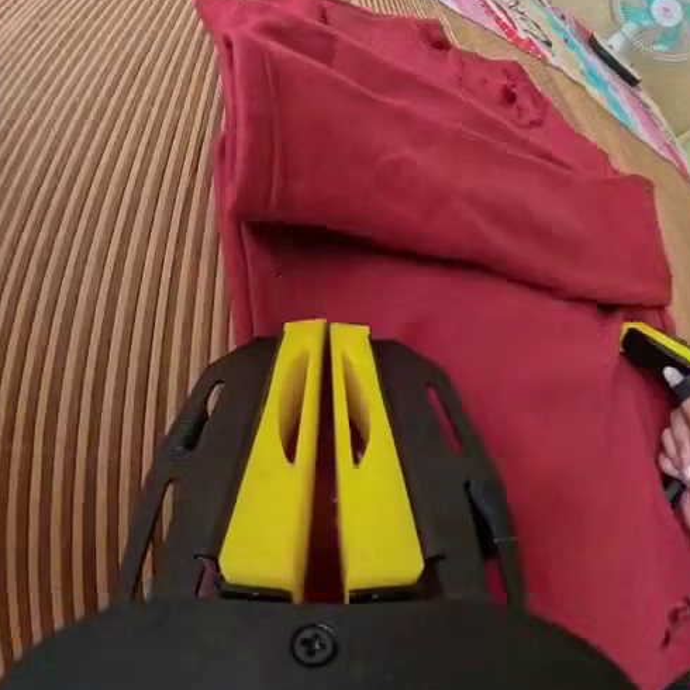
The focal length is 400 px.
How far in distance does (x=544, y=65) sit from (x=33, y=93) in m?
0.709

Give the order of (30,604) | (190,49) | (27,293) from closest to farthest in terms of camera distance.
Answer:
(30,604) < (27,293) < (190,49)

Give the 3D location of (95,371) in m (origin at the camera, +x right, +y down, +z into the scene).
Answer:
(-0.095, 0.010, 0.133)

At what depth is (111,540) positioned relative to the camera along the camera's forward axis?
0.115 m

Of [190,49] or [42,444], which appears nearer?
[42,444]

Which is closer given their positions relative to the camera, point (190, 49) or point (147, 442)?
point (147, 442)

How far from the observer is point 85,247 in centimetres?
14.5

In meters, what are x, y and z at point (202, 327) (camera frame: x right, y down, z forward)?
(-0.059, -0.007, 0.156)

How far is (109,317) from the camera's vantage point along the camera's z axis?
14.2 centimetres

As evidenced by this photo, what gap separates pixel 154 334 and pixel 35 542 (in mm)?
92

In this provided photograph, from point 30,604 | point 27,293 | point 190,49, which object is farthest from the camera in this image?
point 190,49

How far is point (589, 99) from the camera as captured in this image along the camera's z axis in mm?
561

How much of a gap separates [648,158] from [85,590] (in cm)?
97.5

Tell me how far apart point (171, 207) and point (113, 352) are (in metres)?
0.075

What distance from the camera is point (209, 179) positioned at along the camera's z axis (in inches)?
7.19

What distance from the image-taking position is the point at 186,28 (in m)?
0.216

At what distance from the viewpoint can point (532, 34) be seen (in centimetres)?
61.9

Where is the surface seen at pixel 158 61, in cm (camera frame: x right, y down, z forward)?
(-11.7, -18.0, 19.6)

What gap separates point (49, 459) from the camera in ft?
0.377

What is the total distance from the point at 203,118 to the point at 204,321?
0.124 m

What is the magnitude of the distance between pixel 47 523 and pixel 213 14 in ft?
1.044

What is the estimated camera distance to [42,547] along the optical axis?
103 mm

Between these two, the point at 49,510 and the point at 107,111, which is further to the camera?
the point at 107,111
